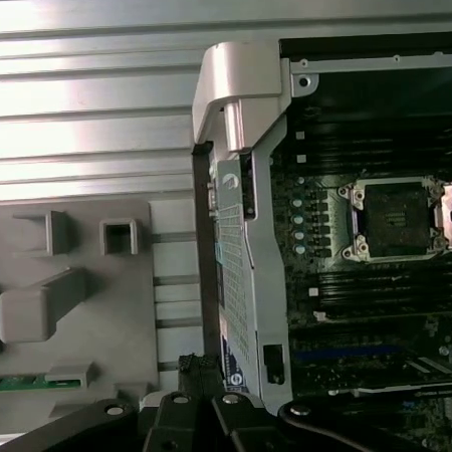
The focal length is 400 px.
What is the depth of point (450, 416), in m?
0.35
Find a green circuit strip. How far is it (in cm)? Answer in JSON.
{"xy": [25, 382], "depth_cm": 34.5}
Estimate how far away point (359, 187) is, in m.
0.36
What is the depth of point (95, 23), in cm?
37.9
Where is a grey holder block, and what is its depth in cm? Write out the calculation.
Position in the image: (31, 310)
Edges: (34, 284), (52, 335)
Span in pixels = sqrt((52 - 34)^2 + (335 - 284)^2) = 54 px
Real span ≈ 3.2 cm
Distance from the camera = focal length * real span / span in pixels = 400 * 3.2 / 54 = 23.7 cm
